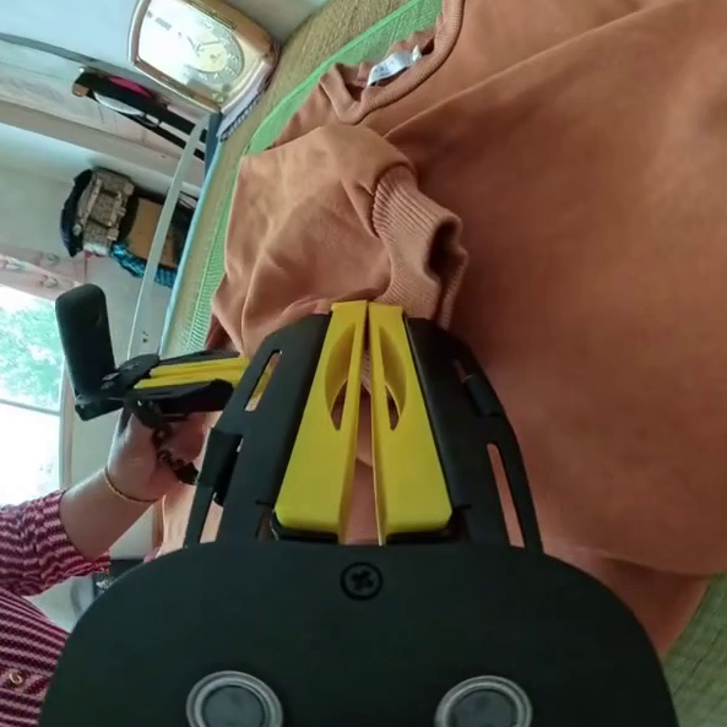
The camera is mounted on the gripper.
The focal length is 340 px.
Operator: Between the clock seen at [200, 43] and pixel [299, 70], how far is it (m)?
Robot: I'd say 0.371 metres.
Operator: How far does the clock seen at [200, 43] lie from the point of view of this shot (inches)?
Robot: The clock seen at [200, 43] sits about 19.9 inches away.
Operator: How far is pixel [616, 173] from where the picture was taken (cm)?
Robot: About 9.7 centimetres.
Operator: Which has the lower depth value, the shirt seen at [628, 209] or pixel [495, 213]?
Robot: That would be the shirt seen at [628, 209].
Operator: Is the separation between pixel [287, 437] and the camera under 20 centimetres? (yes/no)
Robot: yes
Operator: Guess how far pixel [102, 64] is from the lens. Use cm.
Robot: Depth: 58.8 centimetres.
